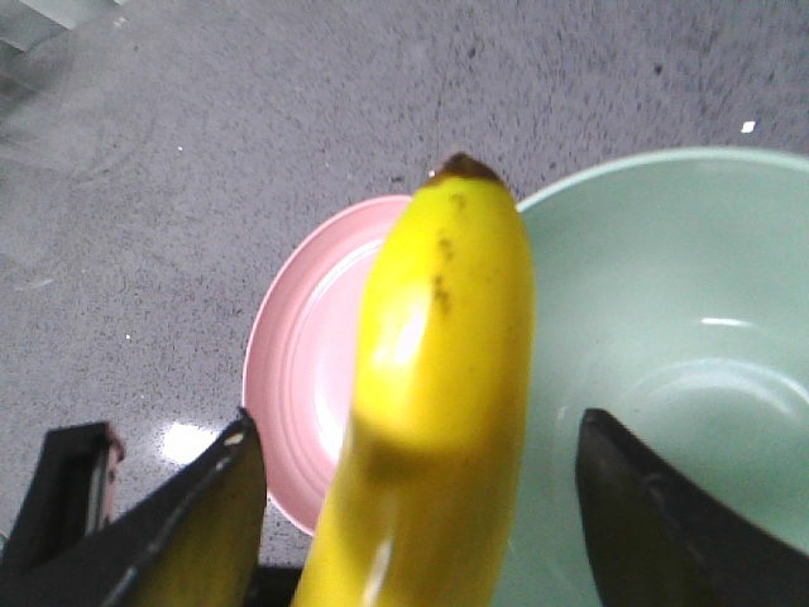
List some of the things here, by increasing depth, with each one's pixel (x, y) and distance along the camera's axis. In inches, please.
1. green bowl: [673, 286]; 9.5 in
2. pink plate: [298, 364]; 16.3 in

